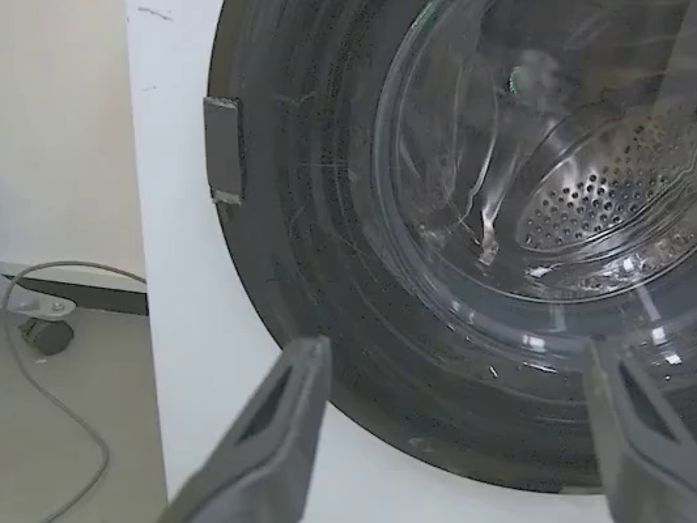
Input: Tell me the distance from the viewpoint to the steel drum at [613, 185]. Use a full sentence.
Output: The distance from the camera to the steel drum at [613, 185] is 454 millimeters.
Input: the depth at point [518, 498]? Use a full sentence.
Output: The estimated depth of point [518, 498] from the camera is 525 millimeters.
Input: Point [527, 1] is how far from the camera? Use a full sentence.
Output: In this image, the depth of point [527, 1] is roughly 401 millimeters.
Input: Say the depth of point [421, 267]. Use a full sentence.
Output: In camera coordinates, point [421, 267] has a depth of 482 millimeters.
Input: Depth of point [463, 300] from the viewer? Use a full sentence.
Output: Seen from the camera, point [463, 300] lies at a depth of 493 millimeters.
Input: Depth comparison between point [136, 313] and point [663, 259]: which is farther? Use a full sentence.
Output: Measured from the camera, the farther of point [136, 313] and point [663, 259] is point [136, 313].
Input: What depth would a depth sensor at the camera report for point [508, 251]? Use a full sentence.
Output: Point [508, 251] is at a depth of 486 millimeters.
